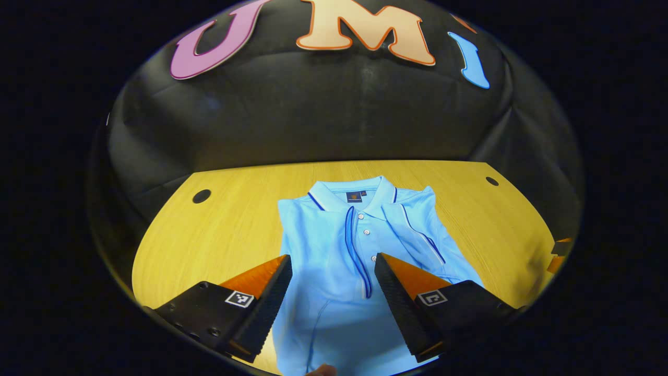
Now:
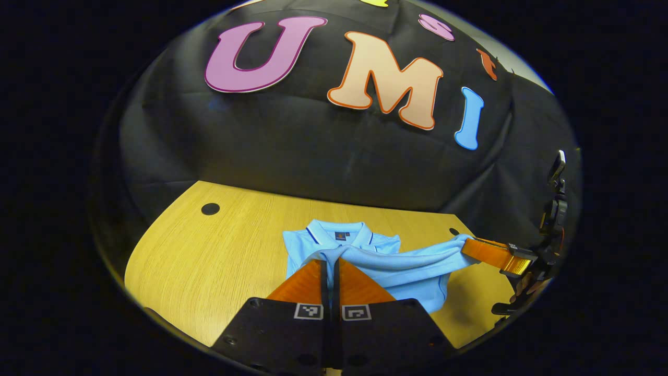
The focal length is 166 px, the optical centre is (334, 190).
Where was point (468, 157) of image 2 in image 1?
[484, 97]
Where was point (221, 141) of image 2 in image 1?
[201, 123]
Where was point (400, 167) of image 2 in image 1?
[410, 109]
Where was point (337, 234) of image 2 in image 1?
[349, 195]
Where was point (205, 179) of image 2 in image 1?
[199, 170]
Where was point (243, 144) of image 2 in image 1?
[223, 118]
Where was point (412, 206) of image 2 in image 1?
[437, 157]
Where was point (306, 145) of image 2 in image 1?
[290, 100]
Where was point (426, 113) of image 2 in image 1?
[421, 50]
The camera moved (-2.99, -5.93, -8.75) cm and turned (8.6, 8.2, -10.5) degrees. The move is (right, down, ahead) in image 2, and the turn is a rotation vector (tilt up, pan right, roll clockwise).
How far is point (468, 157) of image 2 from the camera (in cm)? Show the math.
Same point in image 1: (484, 97)
Lens distortion: too large to triangulate
Depth: about 47.7 cm
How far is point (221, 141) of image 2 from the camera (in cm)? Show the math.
Same point in image 1: (201, 123)
Lens distortion: too large to triangulate
Depth: about 34.8 cm
